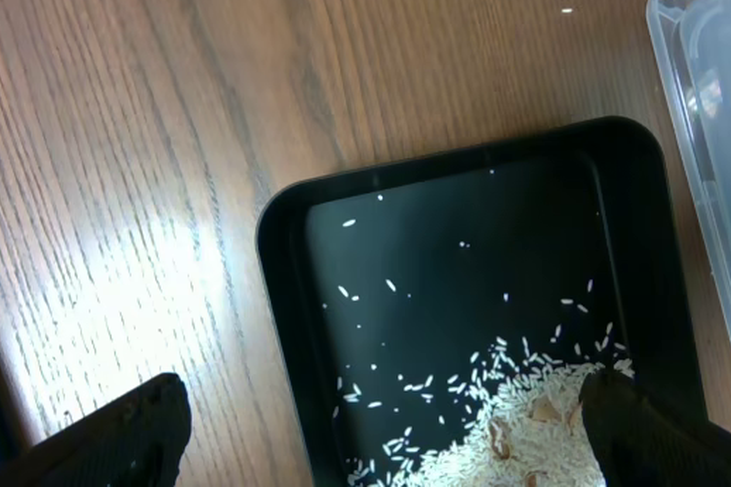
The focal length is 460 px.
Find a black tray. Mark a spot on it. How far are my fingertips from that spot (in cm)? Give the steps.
Where the fingertips would meet: pixel (379, 396), depth ≈ 9.5 cm
Black tray: pixel (553, 199), depth ≈ 24.2 cm
Forward = object depth − fingertip depth = 24.2 − 9.5 = 14.7 cm
Right of the fingertips ≈ 9.1 cm
Down from the fingertips ≈ -5.2 cm
Total distance = √(forward² + right² + down²) = √(14.7² + 9.1² + (-5.2)²) = 18.1 cm
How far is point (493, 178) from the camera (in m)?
0.238
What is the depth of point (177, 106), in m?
0.225
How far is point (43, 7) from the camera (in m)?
0.217
